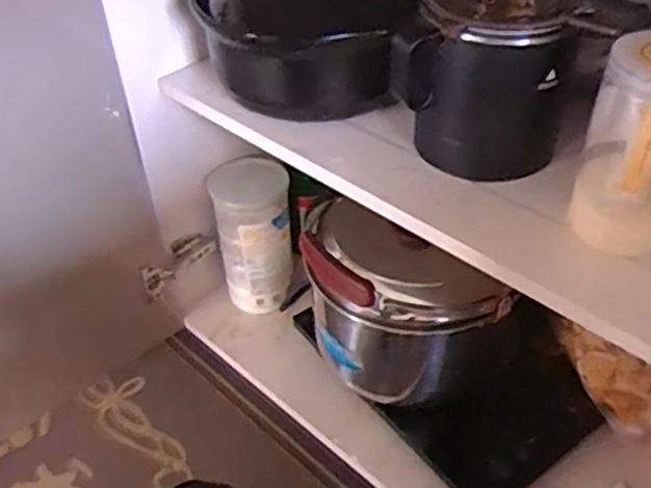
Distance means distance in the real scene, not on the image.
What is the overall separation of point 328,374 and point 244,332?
0.471 ft

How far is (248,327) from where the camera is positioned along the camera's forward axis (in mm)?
943

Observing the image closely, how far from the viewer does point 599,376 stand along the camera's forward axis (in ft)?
2.467

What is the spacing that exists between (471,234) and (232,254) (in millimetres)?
405

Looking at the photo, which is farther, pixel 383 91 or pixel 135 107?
pixel 135 107

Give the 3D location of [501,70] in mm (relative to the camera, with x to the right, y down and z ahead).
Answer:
(142, -140, 544)

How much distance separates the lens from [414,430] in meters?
0.805

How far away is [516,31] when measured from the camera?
0.527m

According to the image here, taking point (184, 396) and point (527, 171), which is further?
point (184, 396)

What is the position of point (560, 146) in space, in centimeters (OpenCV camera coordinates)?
(20.6, -8.6, 59.3)

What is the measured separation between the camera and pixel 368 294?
63.3cm

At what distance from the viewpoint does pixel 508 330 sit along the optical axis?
82.8 centimetres

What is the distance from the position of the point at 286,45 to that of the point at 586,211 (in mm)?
294

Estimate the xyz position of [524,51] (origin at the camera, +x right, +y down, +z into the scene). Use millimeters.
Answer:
(157, -152, 533)

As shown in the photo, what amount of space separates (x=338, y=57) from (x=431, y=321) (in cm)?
27.0

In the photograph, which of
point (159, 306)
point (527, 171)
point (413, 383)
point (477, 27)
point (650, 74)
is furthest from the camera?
point (159, 306)

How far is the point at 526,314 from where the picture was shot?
0.825m

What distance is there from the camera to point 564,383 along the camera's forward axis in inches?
30.52

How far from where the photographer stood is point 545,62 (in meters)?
0.534

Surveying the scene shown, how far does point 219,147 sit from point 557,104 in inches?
17.90

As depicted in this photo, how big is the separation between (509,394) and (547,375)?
0.050 m

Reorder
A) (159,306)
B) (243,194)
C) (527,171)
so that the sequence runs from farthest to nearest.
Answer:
(159,306) → (243,194) → (527,171)

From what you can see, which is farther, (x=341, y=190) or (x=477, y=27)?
(x=341, y=190)
